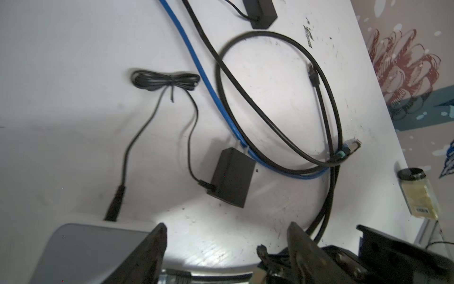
Is the loose teal-booted plug most distant from the left or right edge of the photo?
A) right
B) left
B)
A pointer held at the black adapter should indicate the loose teal-booted plug. Which way in the image does it aim horizontally, right or left?
A) right
B) left
A)
If an editor dragged the two together until they overlapped, respecting occlusion by depth, which of the black adapter or the loose teal-booted plug would stay fully visible?
A) the black adapter
B) the loose teal-booted plug
A)
